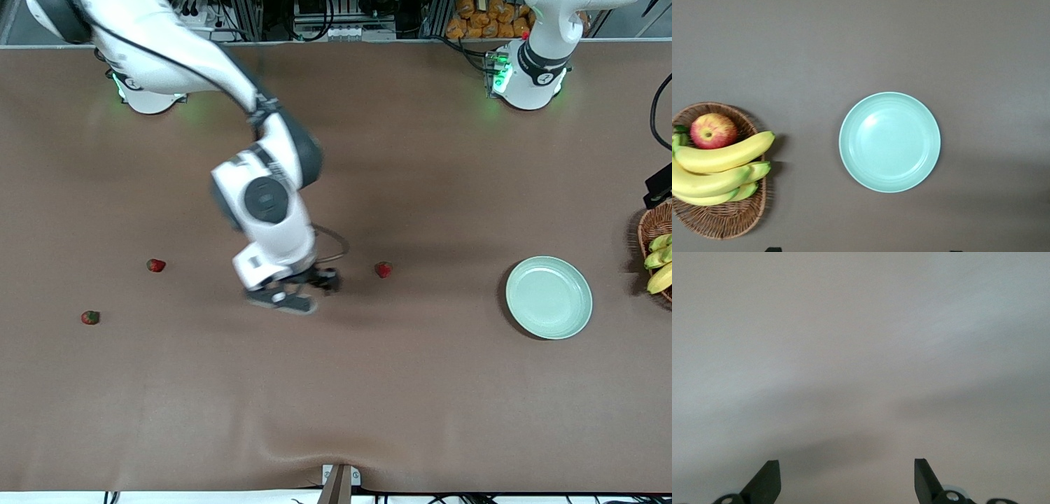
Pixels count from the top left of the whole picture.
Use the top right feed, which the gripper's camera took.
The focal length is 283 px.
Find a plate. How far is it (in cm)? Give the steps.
Position in the image: (890, 143)
Edges: (838, 142), (941, 142)
Apparent span = 941 - 838 = 103 px
Actual span ≈ 20.2 cm
Depth = focal length × actual span / apparent span = 283 × 20.2 / 103 = 55.5 cm
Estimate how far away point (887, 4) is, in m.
0.54
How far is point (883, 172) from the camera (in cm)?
58.0
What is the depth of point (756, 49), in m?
0.56
